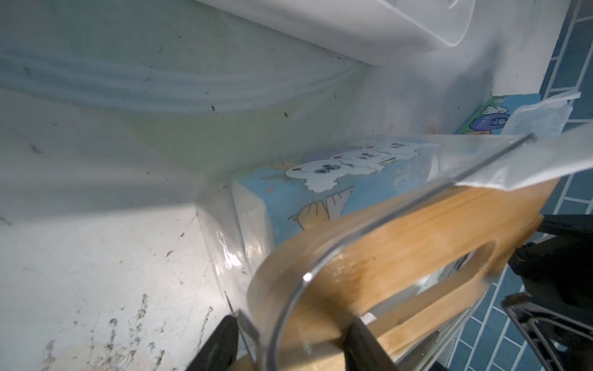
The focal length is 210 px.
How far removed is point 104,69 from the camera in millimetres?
97

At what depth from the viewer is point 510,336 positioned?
20.47 inches

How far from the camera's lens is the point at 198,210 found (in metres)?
0.136

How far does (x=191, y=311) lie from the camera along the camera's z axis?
0.501 feet

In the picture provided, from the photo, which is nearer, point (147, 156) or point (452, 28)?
point (147, 156)

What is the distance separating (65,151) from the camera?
97 millimetres

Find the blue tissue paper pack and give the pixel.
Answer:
(320, 186)

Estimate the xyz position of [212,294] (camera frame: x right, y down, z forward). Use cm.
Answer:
(-5.9, 6.8, 15.8)

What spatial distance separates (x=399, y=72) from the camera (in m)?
0.201

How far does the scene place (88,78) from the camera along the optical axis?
0.312ft

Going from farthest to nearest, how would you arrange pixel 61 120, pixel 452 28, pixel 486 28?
pixel 486 28 → pixel 452 28 → pixel 61 120

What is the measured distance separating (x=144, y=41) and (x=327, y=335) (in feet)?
0.485

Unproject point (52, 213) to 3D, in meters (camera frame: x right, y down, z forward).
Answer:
(-0.115, 0.006, 0.101)

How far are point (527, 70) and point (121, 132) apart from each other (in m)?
0.617

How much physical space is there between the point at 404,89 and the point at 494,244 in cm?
16.0

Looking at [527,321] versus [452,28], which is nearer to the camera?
[452,28]

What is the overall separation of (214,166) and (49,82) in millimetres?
76

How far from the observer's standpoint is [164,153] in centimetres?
11.8
